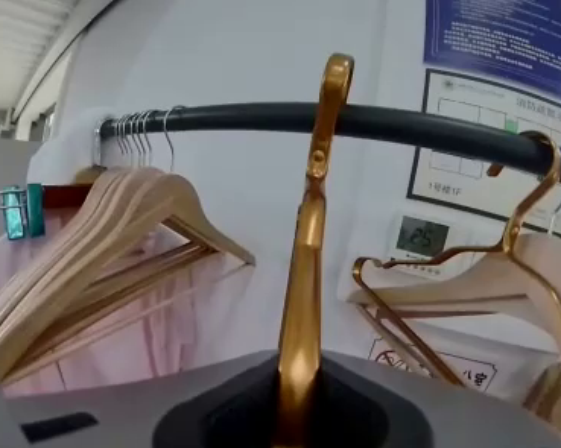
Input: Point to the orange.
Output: Not found.
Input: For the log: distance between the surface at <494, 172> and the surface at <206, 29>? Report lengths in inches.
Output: Roughly 28.6 inches.
